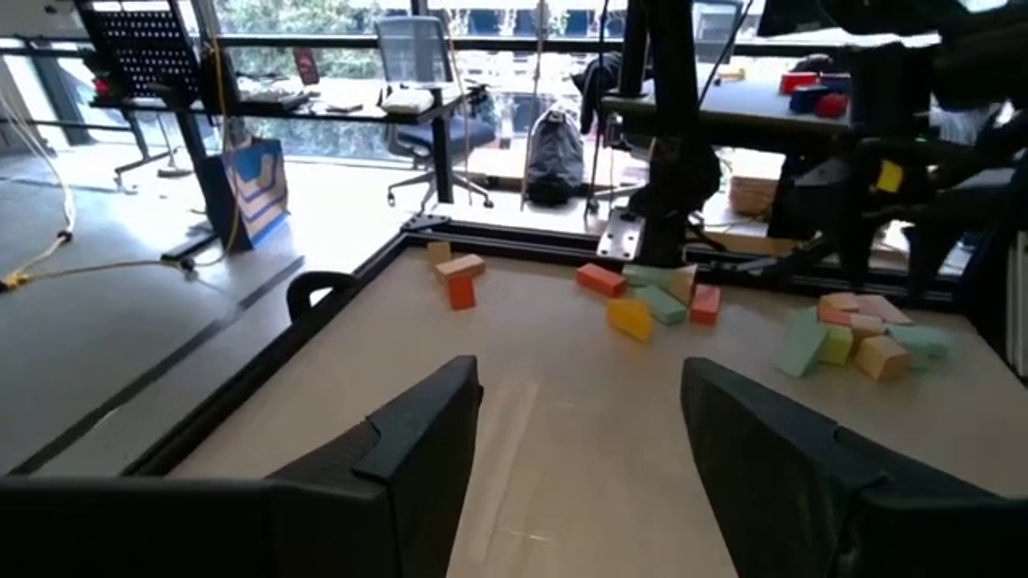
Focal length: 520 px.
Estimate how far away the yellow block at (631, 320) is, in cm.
59.1
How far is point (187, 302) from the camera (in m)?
2.37
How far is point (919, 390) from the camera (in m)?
0.49
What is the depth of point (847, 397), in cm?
48.7
